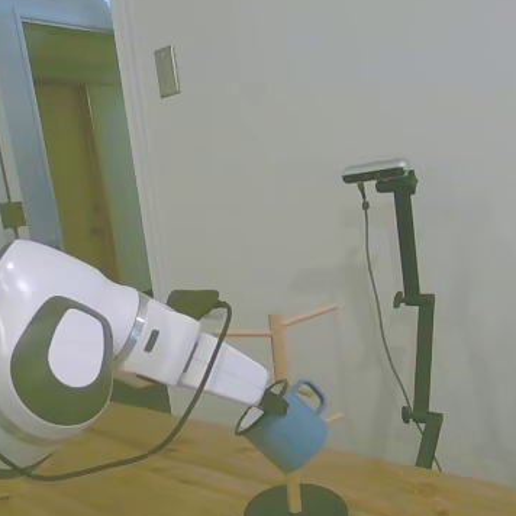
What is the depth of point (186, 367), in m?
0.499
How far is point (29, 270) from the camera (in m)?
0.474
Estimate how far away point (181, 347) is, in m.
0.487
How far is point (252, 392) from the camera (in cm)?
50.6
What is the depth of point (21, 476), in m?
0.518
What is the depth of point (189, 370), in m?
0.496
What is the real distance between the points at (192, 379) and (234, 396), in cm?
4.1
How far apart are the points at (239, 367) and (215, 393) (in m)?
0.032
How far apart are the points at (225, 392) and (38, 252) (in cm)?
20.1
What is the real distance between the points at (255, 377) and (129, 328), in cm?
12.2
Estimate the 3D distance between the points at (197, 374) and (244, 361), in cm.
4.4
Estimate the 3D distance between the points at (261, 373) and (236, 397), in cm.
3.2
